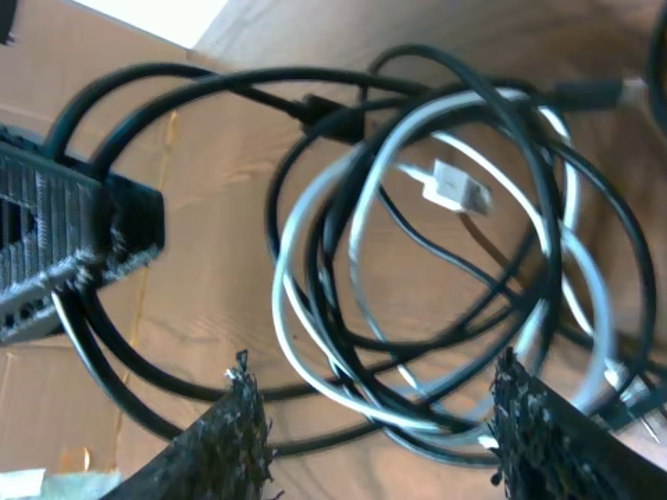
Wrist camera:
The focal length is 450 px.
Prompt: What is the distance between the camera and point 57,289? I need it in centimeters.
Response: Roughly 9.5 centimeters.

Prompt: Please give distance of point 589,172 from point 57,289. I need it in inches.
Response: approx 6.7 inches

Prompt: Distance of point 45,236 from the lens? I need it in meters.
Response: 0.088 meters.

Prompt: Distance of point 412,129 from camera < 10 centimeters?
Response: no

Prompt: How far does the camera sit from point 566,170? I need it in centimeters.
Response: The camera is 18.5 centimeters from point 566,170.

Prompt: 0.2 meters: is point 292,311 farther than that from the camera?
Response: yes

